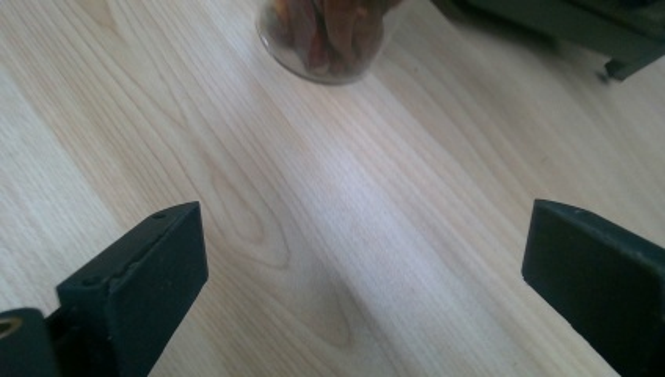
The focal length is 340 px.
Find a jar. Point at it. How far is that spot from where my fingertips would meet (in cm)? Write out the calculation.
Where the fingertips would meet: pixel (358, 208), depth: about 11.2 cm
Jar: pixel (323, 35), depth: about 13.8 cm
Forward = object depth - fingertip depth = 13.8 - 11.2 = 2.6 cm
Right of the fingertips: about -1.2 cm
Down from the fingertips: about -6.9 cm
Distance = sqrt(forward^2 + right^2 + down^2) = sqrt(2.6^2 + (-1.2)^2 + (-6.9)^2) = 7.5 cm
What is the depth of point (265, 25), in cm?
15.3
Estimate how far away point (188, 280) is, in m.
0.08
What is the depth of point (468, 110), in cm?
18.7
